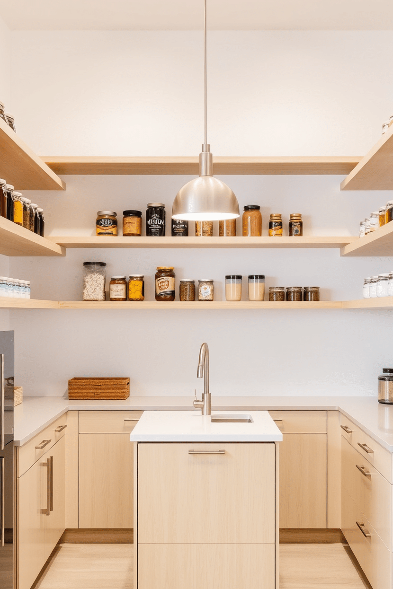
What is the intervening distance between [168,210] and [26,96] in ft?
3.89

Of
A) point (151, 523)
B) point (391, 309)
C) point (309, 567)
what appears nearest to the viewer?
point (151, 523)

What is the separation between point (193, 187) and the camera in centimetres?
244

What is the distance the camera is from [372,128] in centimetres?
389

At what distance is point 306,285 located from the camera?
12.8ft

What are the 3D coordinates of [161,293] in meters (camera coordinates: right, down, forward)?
(-0.22, -0.01, 3.71)

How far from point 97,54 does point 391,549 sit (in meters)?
3.36

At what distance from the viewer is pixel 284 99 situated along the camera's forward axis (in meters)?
3.92

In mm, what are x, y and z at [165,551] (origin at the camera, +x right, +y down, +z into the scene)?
(-124, 1029, 2331)

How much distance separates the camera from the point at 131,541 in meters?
3.47

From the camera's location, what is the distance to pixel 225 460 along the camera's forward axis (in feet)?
7.72

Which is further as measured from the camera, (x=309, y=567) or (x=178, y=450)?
(x=309, y=567)

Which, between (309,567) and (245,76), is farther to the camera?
(245,76)

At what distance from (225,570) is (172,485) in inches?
15.6

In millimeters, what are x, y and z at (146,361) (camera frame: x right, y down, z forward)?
(-334, 446, 3911)

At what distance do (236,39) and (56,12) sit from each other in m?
1.15

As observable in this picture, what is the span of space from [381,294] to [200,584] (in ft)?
5.48

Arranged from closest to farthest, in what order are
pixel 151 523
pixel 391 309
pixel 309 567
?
pixel 151 523 < pixel 309 567 < pixel 391 309

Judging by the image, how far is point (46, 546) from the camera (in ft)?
9.73

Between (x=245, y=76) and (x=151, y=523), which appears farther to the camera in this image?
(x=245, y=76)

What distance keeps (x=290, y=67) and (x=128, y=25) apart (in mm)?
1080

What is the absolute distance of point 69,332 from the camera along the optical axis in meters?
3.92

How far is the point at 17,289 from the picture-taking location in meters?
2.95
